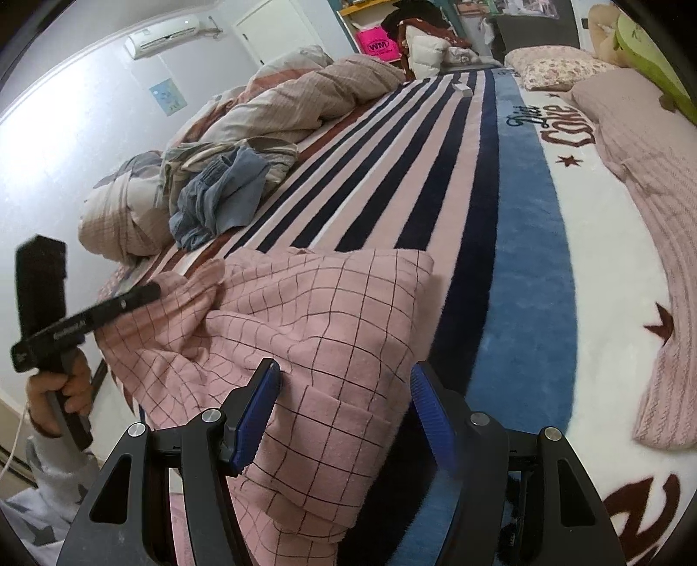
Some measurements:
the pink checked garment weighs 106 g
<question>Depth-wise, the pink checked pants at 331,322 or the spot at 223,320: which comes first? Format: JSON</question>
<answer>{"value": "pink checked pants at 331,322"}</answer>
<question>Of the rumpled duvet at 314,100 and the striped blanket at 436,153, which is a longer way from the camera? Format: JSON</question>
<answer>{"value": "rumpled duvet"}</answer>
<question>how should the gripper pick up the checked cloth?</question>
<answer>Pinch a raised fold of the cloth and lift slowly so the bedding underneath isn't dragged along.</answer>
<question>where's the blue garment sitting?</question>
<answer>It's on the left side of the bed, lying against the rumpled bedding.</answer>
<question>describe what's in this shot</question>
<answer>A bedroom seen past black gripper jaws, with clothes and bunched bedding on a bed with a striped cover, and a hand at the left holding another black device.</answer>
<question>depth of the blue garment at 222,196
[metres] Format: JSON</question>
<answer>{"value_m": 0.415}</answer>
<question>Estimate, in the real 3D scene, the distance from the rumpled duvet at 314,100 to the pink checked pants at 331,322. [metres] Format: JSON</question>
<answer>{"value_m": 0.776}</answer>
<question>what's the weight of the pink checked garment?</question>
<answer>106 g</answer>
